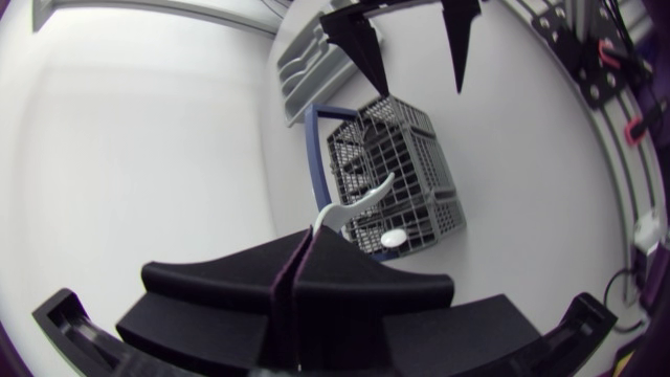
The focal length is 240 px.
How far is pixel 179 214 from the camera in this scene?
64.1 centimetres

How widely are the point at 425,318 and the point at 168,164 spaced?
842 millimetres

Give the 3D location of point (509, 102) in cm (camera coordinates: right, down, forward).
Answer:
(27.6, -10.3, 26.6)

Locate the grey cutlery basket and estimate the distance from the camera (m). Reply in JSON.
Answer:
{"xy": [420, 157], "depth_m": 0.295}

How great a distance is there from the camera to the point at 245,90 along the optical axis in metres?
1.019

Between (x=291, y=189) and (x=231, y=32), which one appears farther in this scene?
(x=231, y=32)

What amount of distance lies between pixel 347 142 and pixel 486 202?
24.0 centimetres

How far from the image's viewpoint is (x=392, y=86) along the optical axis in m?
0.446

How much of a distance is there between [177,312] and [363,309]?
3.8 cm

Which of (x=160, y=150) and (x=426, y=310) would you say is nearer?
(x=426, y=310)

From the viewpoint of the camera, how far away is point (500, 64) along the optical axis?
0.888ft

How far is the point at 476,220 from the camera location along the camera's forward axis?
1.001 feet

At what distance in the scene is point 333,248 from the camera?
0.076 metres

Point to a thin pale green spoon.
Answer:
(363,202)

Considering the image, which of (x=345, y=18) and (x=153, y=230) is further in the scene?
(x=153, y=230)

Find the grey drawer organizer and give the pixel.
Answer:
(313, 58)

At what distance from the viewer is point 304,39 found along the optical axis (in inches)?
26.57

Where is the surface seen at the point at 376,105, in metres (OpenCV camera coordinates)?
(0.074, -0.095, 0.329)

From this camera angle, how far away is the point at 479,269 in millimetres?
289

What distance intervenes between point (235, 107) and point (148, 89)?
15.58 inches
